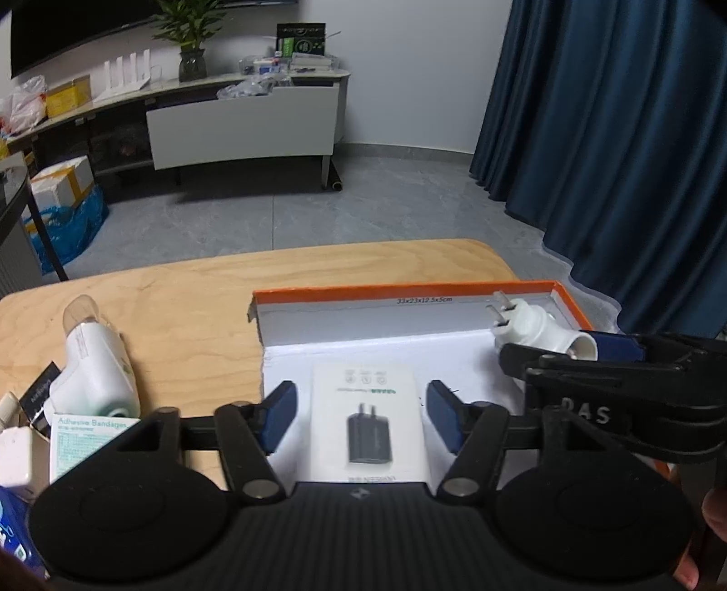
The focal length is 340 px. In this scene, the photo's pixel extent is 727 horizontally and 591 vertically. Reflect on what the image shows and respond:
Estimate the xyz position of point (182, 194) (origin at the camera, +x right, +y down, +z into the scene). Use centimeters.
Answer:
(-71.1, -45.5, 114.4)

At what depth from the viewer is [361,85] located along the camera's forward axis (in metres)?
1.261

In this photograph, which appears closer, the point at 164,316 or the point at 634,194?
the point at 164,316

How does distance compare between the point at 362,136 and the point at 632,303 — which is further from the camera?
the point at 362,136

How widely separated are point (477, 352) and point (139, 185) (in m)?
1.535

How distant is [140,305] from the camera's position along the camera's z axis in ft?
0.791

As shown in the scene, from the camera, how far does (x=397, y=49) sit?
45.05 inches

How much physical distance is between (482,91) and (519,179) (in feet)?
1.809

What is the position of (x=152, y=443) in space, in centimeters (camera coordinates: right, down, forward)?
(-6.0, 3.8, 7.8)

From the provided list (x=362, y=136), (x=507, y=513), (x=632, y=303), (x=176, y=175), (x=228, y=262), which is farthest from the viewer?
(x=362, y=136)

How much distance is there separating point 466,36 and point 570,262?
3.611ft

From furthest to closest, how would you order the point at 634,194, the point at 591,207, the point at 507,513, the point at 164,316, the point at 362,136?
the point at 362,136, the point at 591,207, the point at 634,194, the point at 164,316, the point at 507,513

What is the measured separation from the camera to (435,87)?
1303mm

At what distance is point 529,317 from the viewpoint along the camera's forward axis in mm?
169

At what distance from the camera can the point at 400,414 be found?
0.172 metres

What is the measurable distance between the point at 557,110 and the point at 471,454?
133.8 centimetres

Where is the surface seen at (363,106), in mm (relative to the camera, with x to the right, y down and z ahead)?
(5, -926, 1342)

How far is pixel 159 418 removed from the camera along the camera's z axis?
8.2 cm

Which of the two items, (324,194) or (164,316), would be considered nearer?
(164,316)

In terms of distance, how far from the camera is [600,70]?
705mm

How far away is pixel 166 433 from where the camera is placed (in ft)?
0.249

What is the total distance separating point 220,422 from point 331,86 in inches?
45.04

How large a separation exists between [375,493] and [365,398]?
0.390 ft
